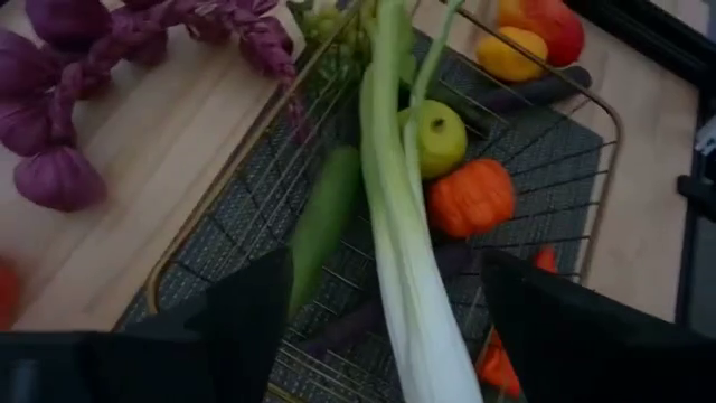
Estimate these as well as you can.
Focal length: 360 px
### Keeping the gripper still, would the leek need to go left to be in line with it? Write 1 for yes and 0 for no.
1

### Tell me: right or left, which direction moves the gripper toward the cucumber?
left

